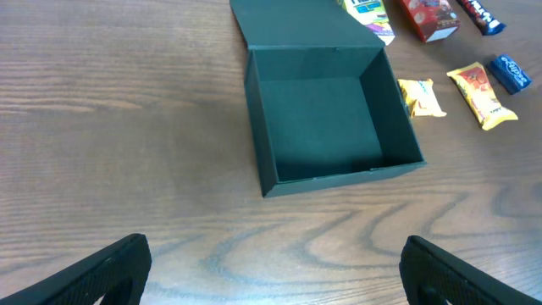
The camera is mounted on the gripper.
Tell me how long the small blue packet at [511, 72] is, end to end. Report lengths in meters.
close to 0.075 metres

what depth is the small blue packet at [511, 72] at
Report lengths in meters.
About 0.512 metres from the camera.

